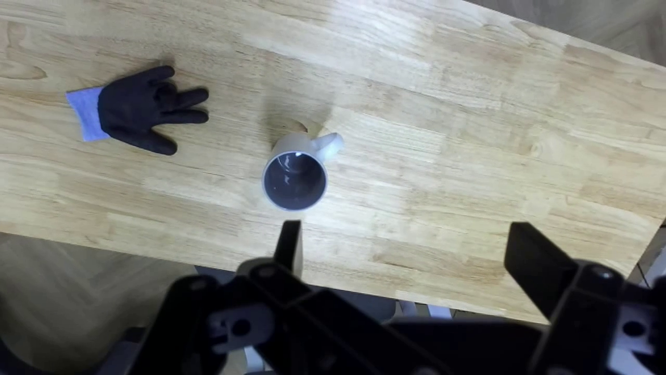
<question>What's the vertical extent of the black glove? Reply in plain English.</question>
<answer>The black glove stands 0.023 meters high.</answer>
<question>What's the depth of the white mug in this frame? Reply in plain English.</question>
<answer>Along the camera's viewing axis, the white mug is 0.588 meters out.</answer>
